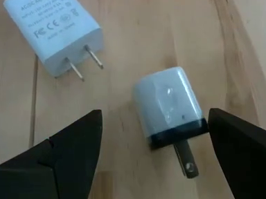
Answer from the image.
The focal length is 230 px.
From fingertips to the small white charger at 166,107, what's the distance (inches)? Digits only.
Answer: 0.3
